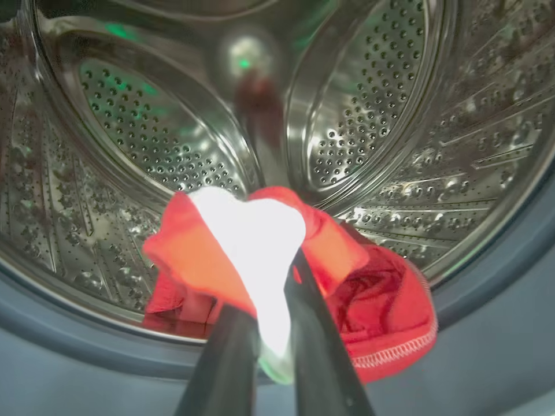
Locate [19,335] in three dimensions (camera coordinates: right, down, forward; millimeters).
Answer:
(-145, 72, 147)

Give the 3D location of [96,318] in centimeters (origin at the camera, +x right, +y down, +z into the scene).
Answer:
(-12.5, 7.7, 18.6)

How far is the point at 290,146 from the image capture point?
397mm

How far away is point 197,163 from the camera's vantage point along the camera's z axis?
397 millimetres

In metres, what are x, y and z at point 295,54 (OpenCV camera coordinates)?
(0.021, -0.186, 0.347)

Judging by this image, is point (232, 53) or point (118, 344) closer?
point (118, 344)

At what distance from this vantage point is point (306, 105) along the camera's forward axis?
379 millimetres

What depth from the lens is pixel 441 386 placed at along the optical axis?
0.129 m

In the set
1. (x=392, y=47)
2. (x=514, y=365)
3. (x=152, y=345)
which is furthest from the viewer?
(x=392, y=47)

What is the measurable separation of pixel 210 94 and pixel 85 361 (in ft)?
1.054

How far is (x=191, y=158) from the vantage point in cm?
39.5

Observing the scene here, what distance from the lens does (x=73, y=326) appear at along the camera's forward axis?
172 millimetres

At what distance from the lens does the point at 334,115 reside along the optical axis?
0.382 m

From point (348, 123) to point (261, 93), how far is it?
0.120 meters

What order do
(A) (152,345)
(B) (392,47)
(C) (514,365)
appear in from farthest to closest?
1. (B) (392,47)
2. (A) (152,345)
3. (C) (514,365)

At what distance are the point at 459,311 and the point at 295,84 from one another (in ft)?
1.038

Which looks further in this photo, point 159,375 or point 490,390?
point 159,375

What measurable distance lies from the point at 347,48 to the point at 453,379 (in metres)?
0.347

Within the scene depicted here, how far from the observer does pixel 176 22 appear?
1.078 feet

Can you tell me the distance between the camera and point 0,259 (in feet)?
0.537

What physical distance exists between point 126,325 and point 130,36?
0.329m

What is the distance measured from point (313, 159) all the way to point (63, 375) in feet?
1.118

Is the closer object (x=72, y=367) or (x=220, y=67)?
(x=72, y=367)
